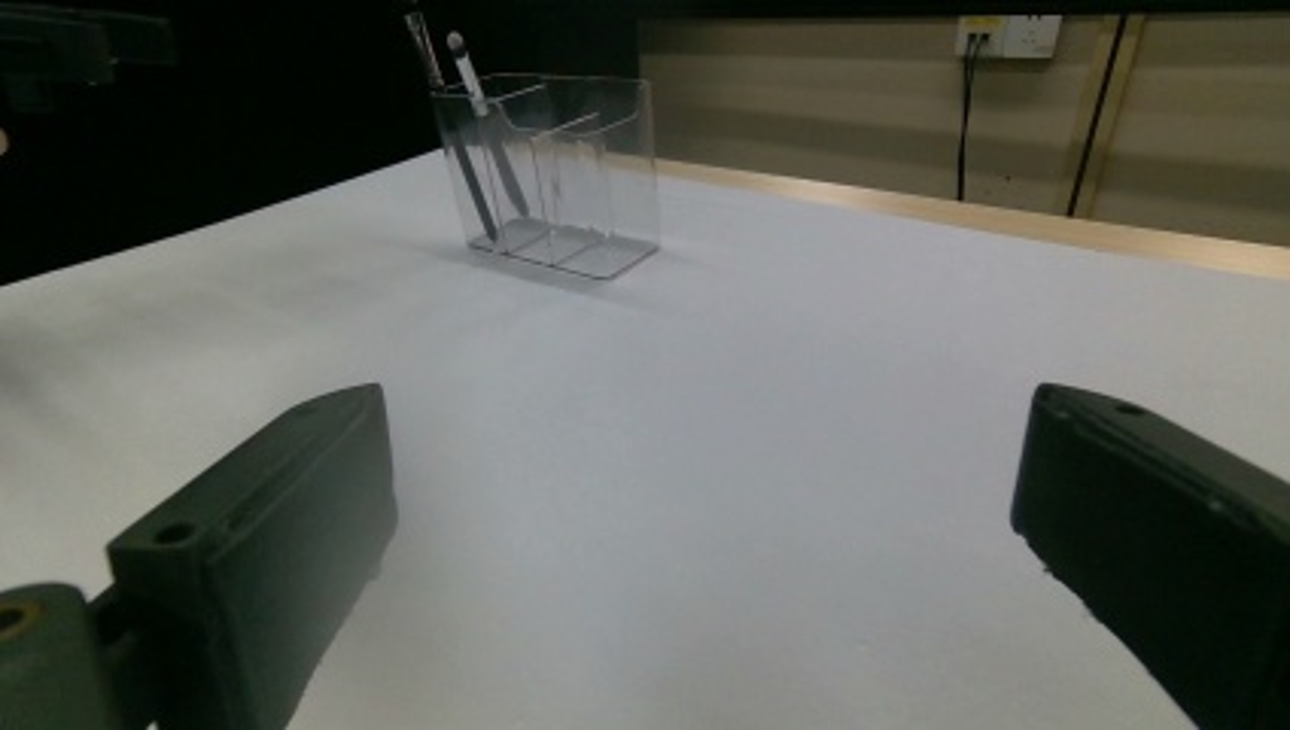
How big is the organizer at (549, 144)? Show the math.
True span ≈ 12.1 cm
Opposite edges: (540, 77), (553, 265)
Span in pixels = √((553 − 540)² + (265 − 77)²) = 188 px
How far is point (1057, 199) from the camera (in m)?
1.323
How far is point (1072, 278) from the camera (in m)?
0.342
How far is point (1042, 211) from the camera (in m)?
1.350
